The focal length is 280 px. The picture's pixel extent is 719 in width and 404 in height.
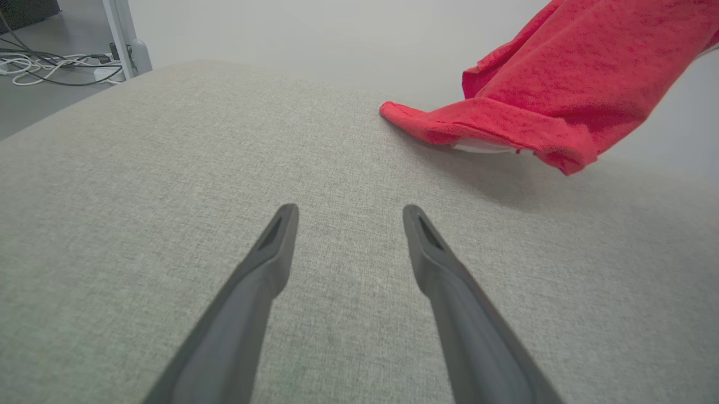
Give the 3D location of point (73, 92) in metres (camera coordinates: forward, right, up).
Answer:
(1.014, -1.111, 0.403)

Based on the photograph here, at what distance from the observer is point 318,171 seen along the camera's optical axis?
0.733ft

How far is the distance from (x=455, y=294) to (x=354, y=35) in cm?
68.7

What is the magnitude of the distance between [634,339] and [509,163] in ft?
0.562

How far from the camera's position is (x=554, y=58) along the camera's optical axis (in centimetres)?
20.0

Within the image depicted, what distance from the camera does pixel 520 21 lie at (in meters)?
0.554

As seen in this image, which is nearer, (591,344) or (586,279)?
(591,344)

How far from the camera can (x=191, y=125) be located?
0.811 ft

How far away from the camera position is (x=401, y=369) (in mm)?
133

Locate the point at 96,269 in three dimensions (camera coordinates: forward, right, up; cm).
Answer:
(14.2, -14.0, -4.0)

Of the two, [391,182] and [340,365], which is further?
[391,182]

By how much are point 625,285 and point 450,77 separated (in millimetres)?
580

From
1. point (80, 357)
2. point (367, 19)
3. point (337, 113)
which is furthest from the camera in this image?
point (367, 19)

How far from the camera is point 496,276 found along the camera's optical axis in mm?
176

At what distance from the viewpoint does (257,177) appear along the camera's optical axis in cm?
20.8

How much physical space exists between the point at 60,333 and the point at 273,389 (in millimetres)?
104

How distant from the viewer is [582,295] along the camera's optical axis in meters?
0.176

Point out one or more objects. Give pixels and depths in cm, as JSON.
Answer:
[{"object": "garment", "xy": [561, 95], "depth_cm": 20.0}]
